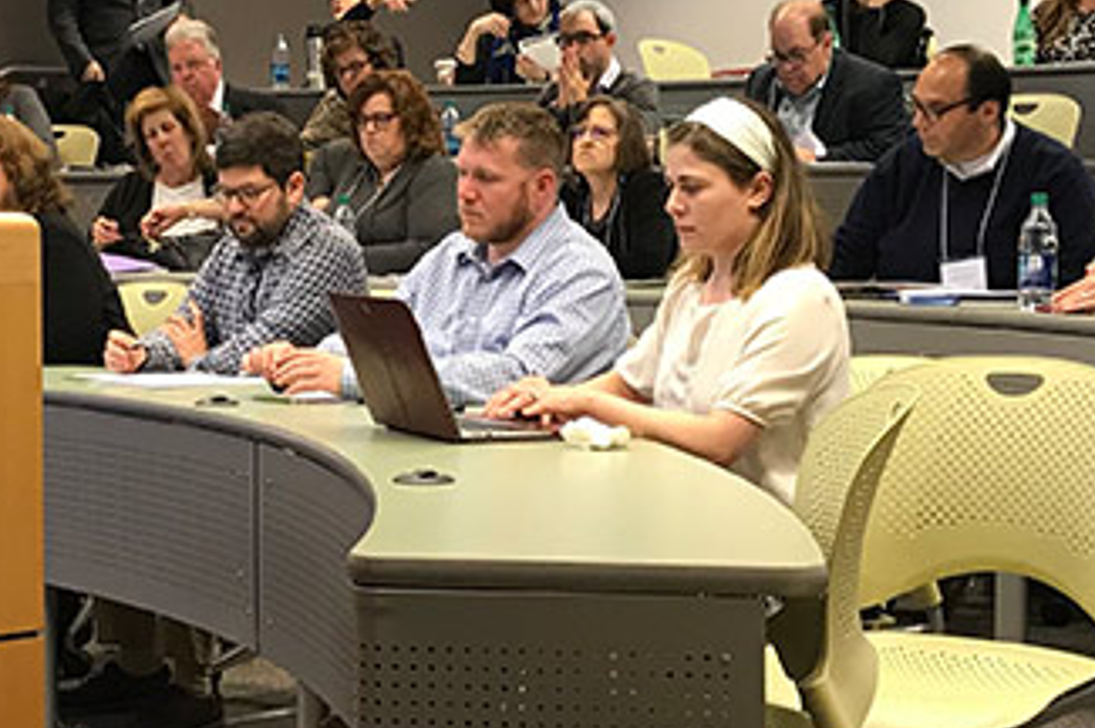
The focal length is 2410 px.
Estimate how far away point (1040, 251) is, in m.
5.531
